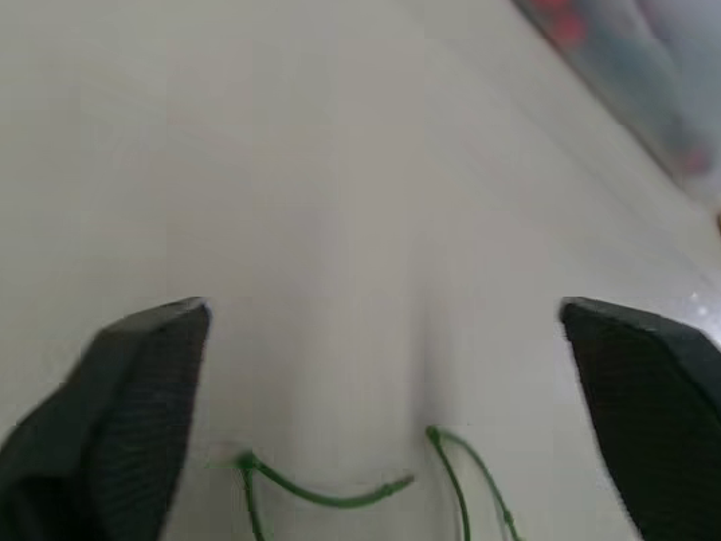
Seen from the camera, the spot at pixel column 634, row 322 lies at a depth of 79 millimetres.
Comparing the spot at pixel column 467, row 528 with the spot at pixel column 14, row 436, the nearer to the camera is the spot at pixel column 14, row 436.
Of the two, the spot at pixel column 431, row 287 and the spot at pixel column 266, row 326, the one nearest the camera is the spot at pixel column 266, row 326.
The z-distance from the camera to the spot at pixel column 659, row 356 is 72 millimetres.
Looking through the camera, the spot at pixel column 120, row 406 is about 62 millimetres away.
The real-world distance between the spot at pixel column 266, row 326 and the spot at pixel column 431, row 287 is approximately 68 millimetres.
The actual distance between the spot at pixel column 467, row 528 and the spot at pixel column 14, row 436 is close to 119 millimetres.
